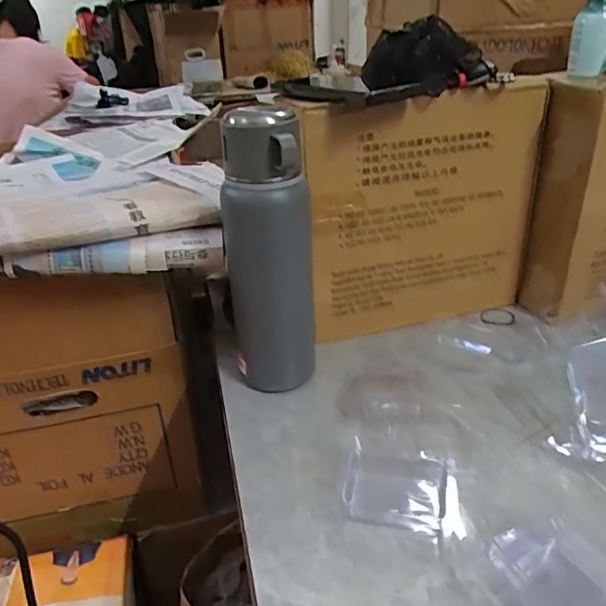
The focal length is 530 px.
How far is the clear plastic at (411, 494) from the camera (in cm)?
42.4
